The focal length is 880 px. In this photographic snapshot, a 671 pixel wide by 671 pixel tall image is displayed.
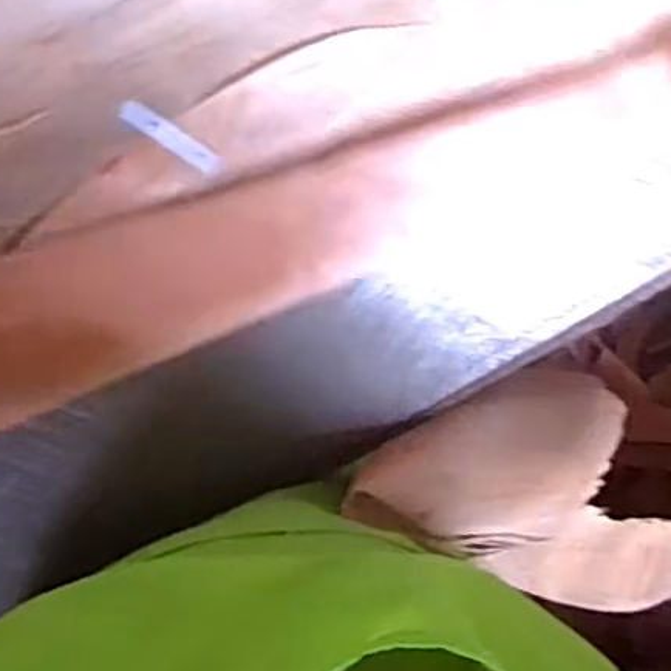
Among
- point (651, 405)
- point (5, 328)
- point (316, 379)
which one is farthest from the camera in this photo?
point (651, 405)

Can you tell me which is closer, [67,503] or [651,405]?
[67,503]

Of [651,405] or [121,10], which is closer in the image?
[121,10]

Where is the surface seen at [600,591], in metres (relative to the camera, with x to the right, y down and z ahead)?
(0.214, 0.206, 0.696)

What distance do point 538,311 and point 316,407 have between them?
165 millimetres

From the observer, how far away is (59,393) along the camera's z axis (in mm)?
547

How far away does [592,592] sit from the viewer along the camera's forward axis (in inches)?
27.27

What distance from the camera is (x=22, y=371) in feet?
1.76

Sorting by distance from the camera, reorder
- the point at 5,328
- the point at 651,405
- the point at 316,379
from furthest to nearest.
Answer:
the point at 651,405 → the point at 316,379 → the point at 5,328

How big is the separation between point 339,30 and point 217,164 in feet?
0.38

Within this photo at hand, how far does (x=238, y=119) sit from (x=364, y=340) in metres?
0.16

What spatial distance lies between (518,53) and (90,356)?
1.088 feet

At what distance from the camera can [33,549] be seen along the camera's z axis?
0.57 metres

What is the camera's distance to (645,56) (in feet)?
1.83

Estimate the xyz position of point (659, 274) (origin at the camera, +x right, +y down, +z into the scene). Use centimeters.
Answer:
(22.6, -4.2, 60.3)

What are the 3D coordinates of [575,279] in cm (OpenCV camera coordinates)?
(16.4, -3.8, 59.2)

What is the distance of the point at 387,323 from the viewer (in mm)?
579

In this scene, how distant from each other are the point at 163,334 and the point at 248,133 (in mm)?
136

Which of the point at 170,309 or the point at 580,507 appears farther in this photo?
the point at 580,507

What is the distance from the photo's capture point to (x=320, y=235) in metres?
0.54

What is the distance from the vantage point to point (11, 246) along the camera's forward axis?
526mm

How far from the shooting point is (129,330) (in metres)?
0.55

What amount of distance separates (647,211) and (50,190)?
1.278 ft
